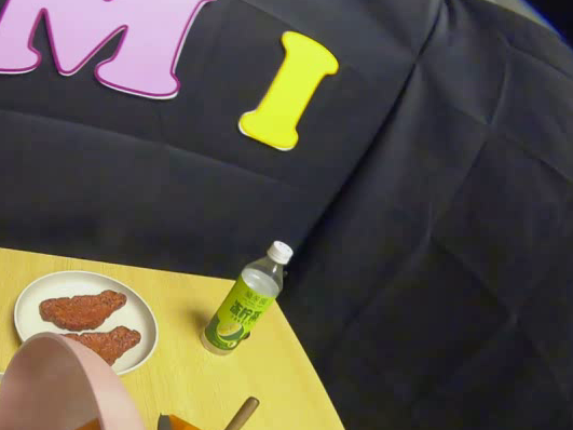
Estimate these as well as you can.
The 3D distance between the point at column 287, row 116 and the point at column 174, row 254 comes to 16.4 inches.
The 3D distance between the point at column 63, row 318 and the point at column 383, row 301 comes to 29.5 inches.
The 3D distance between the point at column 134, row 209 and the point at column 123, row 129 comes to 7.0 inches.
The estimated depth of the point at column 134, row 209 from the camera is 24.2 inches.
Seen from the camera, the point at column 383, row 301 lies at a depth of 34.3 inches.
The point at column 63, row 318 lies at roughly 13.7 inches from the camera.
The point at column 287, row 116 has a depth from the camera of 28.4 inches.
